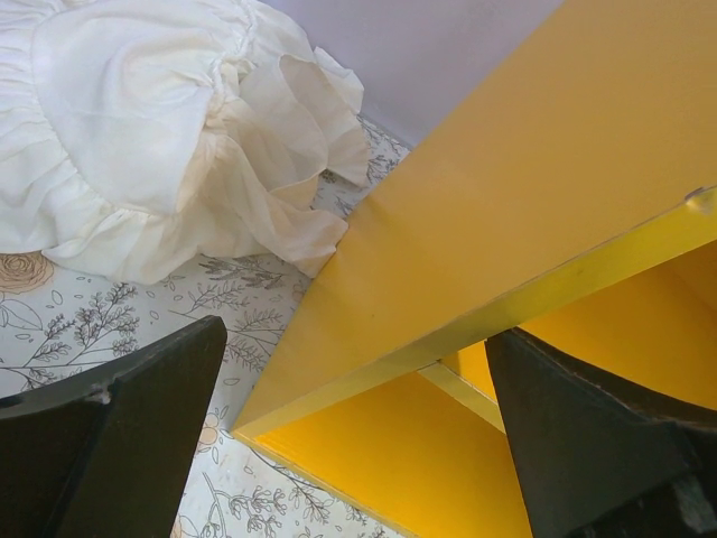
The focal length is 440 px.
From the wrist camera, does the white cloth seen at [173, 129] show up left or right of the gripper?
left
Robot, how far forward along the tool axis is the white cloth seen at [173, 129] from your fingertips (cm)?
14.3
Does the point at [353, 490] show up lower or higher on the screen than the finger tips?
lower
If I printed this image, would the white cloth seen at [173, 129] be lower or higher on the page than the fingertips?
higher
